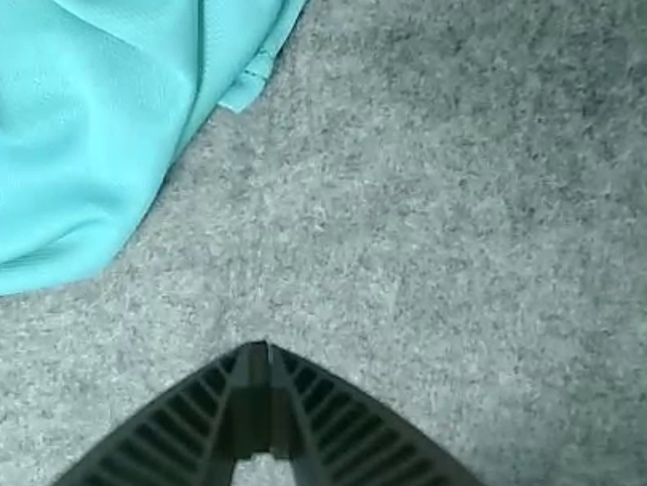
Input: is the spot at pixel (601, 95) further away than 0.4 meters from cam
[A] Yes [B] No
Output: B
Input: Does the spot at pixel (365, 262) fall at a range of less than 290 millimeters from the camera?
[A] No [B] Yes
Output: B
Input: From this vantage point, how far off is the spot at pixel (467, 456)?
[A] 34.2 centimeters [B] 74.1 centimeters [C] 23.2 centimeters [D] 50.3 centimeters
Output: C
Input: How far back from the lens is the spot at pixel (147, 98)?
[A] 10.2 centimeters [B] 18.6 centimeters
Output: B
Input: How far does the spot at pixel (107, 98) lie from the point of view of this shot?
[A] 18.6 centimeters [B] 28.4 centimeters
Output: A
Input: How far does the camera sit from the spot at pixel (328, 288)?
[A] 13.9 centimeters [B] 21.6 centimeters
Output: B
